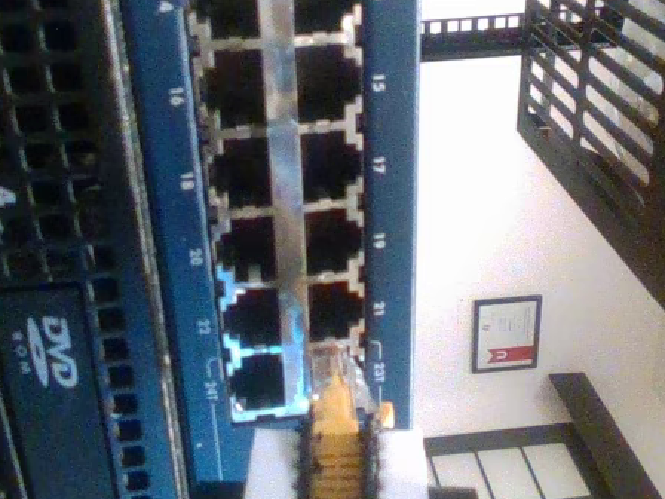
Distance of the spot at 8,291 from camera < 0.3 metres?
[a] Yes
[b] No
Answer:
[a]
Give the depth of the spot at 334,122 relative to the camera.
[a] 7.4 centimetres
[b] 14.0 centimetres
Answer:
[b]
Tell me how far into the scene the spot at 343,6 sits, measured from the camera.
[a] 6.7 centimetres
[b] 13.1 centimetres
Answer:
[b]
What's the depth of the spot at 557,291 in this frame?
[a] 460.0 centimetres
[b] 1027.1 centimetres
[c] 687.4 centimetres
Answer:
[a]
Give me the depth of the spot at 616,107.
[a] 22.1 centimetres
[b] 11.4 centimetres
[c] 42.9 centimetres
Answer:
[c]
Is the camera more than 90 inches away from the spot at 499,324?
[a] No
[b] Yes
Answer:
[b]
